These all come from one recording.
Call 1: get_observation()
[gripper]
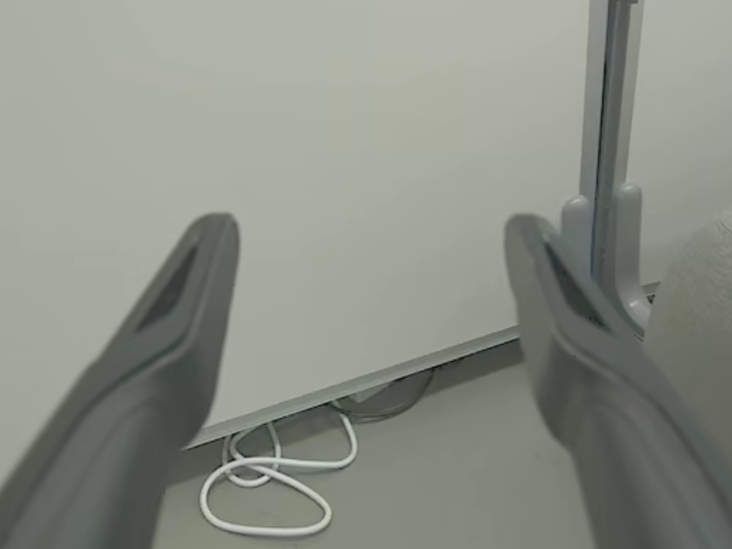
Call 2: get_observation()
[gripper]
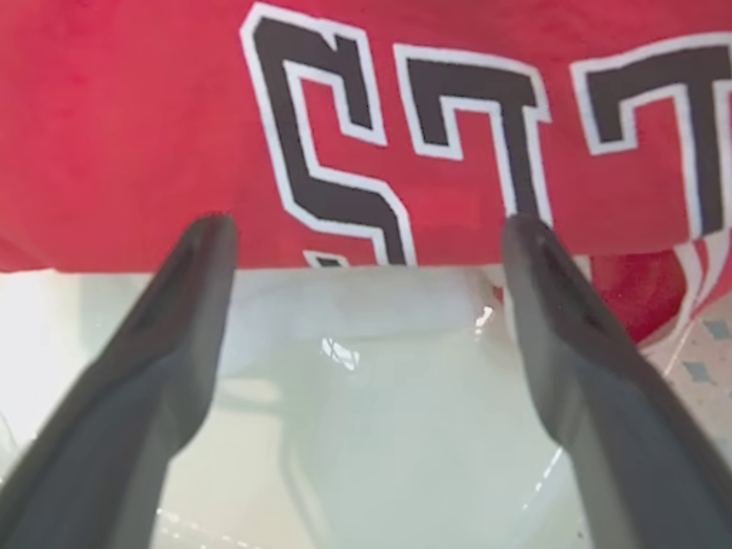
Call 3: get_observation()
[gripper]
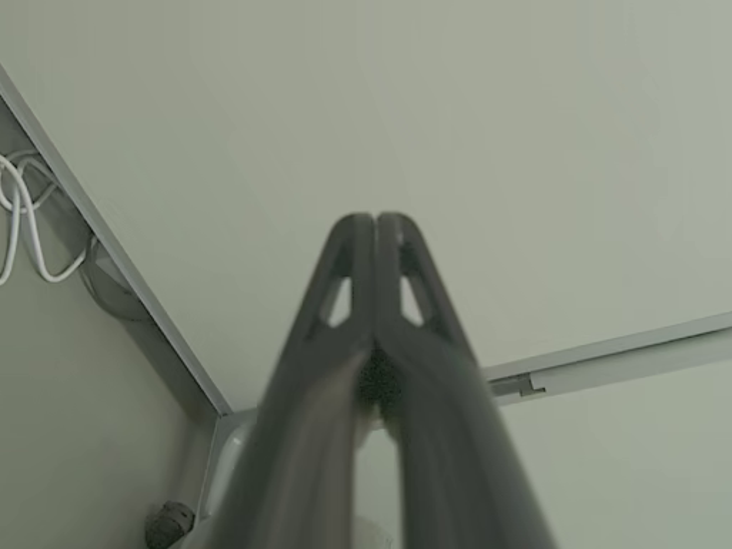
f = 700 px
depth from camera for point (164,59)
70.7 centimetres.
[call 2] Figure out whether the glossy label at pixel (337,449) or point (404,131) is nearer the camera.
Point (404,131).
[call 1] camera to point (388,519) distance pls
77.4 centimetres.
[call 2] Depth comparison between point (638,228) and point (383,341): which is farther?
Point (383,341).
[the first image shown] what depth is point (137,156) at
63.7 centimetres.
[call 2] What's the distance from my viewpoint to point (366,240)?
13.9 centimetres.
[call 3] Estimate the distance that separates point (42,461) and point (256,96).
44.9 centimetres.
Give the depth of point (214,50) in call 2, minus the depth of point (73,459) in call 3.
-69.6 centimetres.
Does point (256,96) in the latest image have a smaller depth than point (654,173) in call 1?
Yes.
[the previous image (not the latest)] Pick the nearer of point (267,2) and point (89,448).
Point (89,448).
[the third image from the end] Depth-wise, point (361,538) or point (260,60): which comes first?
Point (260,60).
